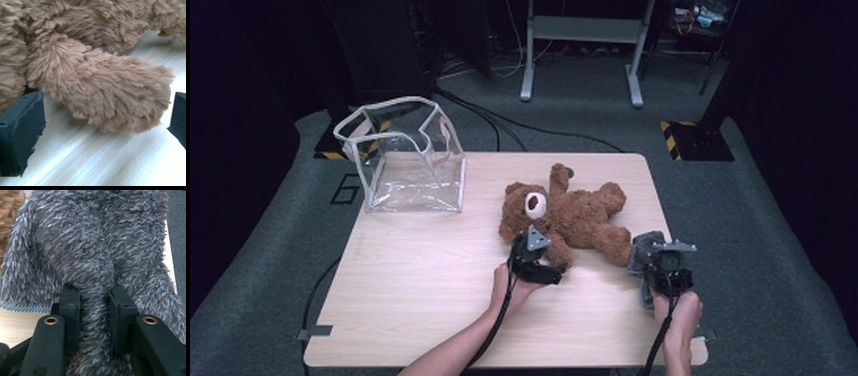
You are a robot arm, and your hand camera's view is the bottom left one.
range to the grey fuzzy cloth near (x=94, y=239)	87 mm.
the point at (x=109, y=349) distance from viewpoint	85 mm.
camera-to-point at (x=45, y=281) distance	93 mm.
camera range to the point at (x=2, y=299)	85 mm.
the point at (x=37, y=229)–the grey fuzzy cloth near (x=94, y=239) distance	30 mm.
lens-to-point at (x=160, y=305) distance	97 mm.
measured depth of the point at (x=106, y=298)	90 mm.
